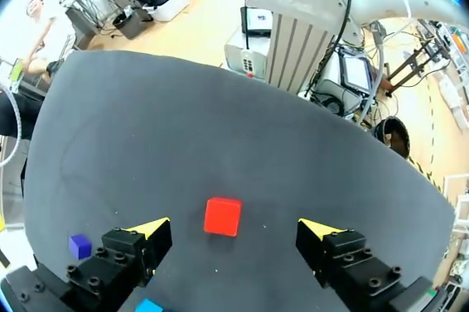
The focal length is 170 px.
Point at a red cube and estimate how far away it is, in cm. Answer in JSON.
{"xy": [222, 216], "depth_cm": 14.9}
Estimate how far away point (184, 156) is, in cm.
19.3
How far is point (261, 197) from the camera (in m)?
0.178
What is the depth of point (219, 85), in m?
0.201
